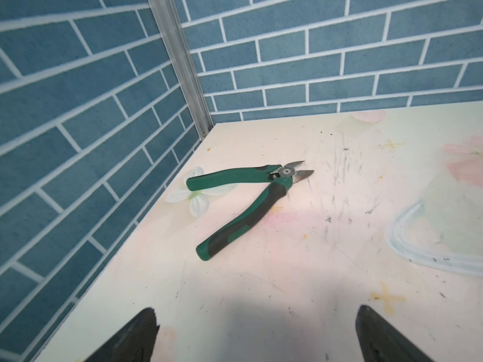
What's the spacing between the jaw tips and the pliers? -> 192 millimetres.
